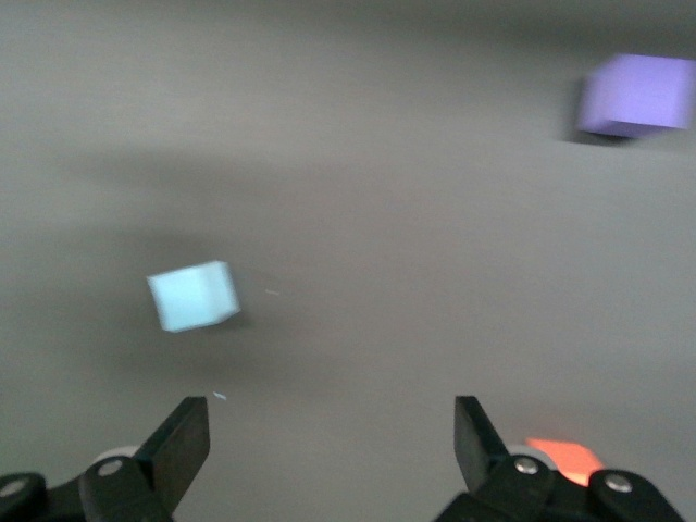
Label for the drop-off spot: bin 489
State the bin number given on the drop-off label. Bin 489
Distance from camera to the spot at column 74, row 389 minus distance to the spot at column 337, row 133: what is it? It's 7.1cm deeper.
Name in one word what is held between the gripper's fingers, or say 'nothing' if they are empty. Nothing
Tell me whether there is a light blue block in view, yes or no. Yes, there is
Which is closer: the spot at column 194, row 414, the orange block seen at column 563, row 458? The spot at column 194, row 414 is nearer.
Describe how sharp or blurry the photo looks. Somewhat blurry
